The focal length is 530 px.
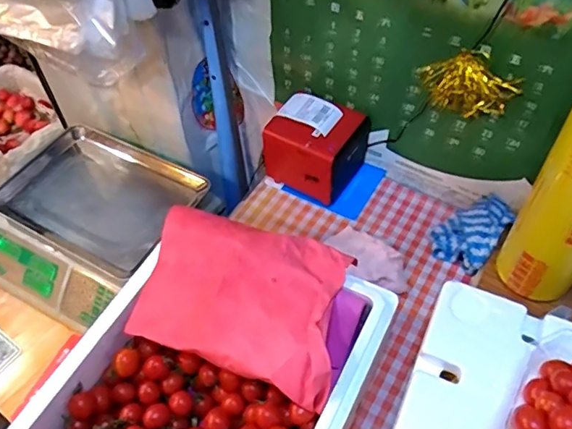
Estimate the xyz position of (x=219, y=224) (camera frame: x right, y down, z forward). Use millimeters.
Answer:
(-82, 12, 644)

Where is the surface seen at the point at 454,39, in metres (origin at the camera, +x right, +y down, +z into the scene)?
(0.221, -0.230, 0.691)

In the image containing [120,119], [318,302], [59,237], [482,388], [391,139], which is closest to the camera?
[482,388]

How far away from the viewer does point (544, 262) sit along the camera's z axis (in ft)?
2.084

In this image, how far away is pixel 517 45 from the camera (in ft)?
2.129

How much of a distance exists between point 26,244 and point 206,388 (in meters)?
0.529

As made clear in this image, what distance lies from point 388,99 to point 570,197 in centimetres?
31.8

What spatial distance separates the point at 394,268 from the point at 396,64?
294 millimetres

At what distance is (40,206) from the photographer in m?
0.957

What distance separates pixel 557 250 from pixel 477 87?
0.220m

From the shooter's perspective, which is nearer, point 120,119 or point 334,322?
point 334,322

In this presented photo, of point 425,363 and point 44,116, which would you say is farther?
point 44,116

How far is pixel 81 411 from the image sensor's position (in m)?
0.574

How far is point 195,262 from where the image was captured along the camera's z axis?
611 millimetres

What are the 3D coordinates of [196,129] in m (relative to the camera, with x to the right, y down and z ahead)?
(-0.172, -0.163, 1.013)

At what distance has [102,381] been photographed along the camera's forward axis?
60.3 cm

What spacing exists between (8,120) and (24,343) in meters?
0.953

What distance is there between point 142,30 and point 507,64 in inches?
20.34

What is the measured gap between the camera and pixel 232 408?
1.930 feet

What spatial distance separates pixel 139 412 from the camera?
1.941ft

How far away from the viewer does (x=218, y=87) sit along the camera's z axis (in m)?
0.962

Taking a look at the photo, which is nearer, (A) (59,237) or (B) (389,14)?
(B) (389,14)

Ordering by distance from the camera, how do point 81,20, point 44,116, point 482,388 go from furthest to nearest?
point 44,116 > point 81,20 > point 482,388
